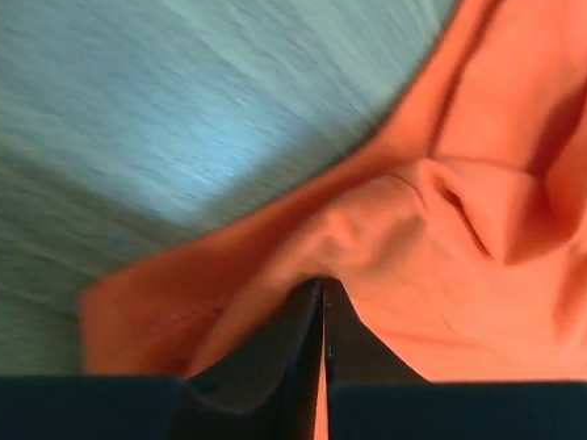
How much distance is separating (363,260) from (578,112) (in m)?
0.115

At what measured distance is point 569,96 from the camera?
0.186 meters

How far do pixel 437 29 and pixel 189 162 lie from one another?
0.085 metres

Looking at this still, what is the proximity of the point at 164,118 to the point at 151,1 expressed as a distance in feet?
0.078

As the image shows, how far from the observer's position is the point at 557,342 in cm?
21.7

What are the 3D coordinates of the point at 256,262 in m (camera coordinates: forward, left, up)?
(0.137, 0.009, -0.011)

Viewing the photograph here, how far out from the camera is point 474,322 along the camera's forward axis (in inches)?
7.24

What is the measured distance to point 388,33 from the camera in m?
0.141

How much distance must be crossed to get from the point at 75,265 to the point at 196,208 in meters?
0.029

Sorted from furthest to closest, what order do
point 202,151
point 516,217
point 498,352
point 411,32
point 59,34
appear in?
point 498,352
point 516,217
point 411,32
point 202,151
point 59,34

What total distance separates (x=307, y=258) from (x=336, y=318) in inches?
1.16

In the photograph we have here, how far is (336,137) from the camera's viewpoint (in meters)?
0.142

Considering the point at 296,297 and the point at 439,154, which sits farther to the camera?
the point at 439,154

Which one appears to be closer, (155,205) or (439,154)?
(155,205)

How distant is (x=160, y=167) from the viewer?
118 millimetres

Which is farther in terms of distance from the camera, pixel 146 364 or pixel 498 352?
pixel 498 352

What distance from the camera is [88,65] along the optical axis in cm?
10.5

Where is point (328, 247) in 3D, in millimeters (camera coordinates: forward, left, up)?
(138, -10, -7)

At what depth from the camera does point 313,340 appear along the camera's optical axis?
0.340 ft

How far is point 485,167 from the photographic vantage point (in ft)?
0.548

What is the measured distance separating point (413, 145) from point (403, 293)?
46 mm

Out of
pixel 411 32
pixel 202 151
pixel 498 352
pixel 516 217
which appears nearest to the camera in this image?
pixel 202 151

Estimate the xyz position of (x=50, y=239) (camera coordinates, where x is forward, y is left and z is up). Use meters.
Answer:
(0.110, 0.050, -0.004)
